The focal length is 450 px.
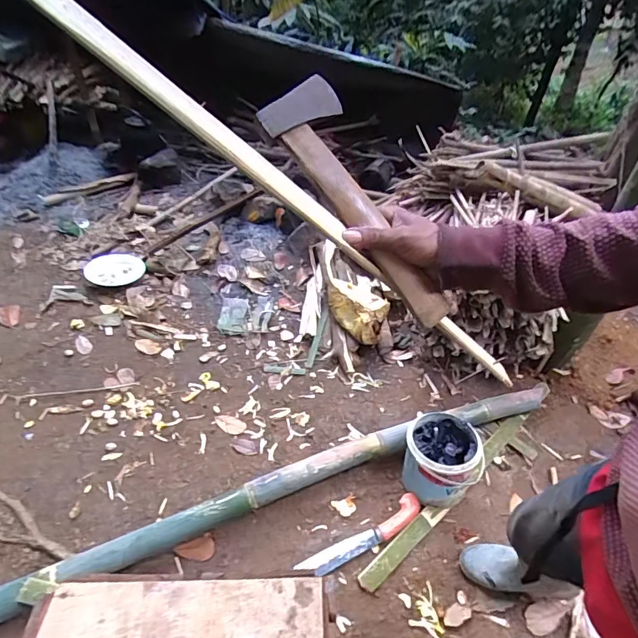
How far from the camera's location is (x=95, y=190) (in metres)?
2.256

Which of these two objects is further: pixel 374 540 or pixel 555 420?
pixel 555 420

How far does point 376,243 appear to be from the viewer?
1.385 ft

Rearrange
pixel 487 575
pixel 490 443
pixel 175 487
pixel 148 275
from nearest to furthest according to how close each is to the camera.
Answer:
pixel 487 575
pixel 175 487
pixel 490 443
pixel 148 275

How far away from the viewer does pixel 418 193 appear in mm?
2001

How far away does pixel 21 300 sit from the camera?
170.4 centimetres

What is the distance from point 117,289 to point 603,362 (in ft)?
6.123

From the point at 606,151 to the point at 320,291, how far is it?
5.268 ft

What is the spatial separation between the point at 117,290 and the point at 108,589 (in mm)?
1382

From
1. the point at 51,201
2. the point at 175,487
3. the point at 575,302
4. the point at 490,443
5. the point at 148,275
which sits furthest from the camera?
the point at 51,201

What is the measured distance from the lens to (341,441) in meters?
1.343

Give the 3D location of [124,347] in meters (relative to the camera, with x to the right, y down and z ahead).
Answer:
(-0.671, 0.099, 1.542)

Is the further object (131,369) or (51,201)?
(51,201)

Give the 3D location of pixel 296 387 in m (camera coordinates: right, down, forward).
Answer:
(-0.075, 0.228, 1.490)

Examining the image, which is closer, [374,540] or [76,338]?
[374,540]

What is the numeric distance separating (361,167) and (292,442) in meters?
1.680

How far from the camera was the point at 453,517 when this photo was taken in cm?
121.2

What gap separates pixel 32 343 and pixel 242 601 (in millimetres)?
1350

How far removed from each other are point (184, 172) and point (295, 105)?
213.4 centimetres

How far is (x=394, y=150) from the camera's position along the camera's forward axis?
8.078 ft

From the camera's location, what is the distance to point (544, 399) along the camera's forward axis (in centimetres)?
150.0

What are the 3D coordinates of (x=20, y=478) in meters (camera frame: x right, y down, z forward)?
(-0.782, 0.419, 1.174)

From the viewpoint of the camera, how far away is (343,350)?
1570 mm
